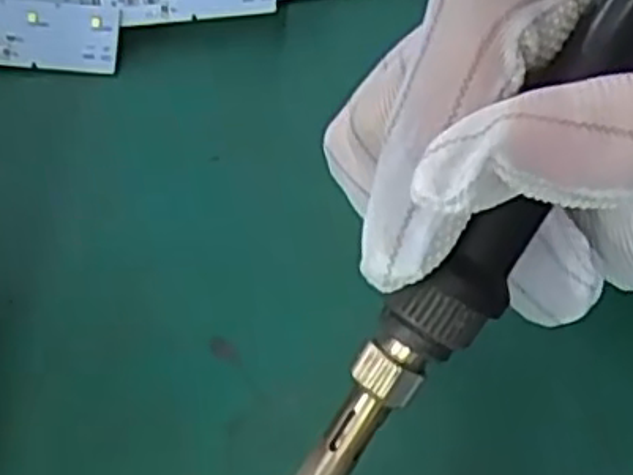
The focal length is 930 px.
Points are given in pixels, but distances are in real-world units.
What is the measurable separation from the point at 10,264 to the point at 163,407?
75mm

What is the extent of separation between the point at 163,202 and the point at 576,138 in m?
0.183

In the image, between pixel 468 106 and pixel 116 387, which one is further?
pixel 116 387

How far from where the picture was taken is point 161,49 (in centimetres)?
34.4

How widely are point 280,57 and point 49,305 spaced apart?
115 mm

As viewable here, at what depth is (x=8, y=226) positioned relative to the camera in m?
0.314

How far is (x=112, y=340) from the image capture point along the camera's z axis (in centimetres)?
28.4

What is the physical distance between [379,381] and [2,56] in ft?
0.779

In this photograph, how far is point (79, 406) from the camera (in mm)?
275

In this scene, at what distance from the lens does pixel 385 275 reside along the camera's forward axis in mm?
161

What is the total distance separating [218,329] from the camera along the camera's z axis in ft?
0.925

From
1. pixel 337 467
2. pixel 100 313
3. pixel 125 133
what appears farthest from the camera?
pixel 125 133

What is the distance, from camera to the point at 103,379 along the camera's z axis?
0.912ft

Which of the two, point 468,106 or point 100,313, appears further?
point 100,313

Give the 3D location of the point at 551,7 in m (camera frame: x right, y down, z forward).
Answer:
(0.042, -0.041, 0.162)

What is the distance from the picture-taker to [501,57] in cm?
15.9

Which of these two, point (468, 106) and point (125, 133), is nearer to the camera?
point (468, 106)

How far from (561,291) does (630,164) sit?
5.0cm

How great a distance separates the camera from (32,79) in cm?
35.1

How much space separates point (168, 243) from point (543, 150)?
173 millimetres

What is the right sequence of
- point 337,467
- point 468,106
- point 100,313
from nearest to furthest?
point 468,106, point 337,467, point 100,313

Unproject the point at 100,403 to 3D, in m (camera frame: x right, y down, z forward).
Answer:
(-0.061, 0.047, 0.274)

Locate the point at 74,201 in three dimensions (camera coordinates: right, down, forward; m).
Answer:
(-0.079, -0.012, 0.316)
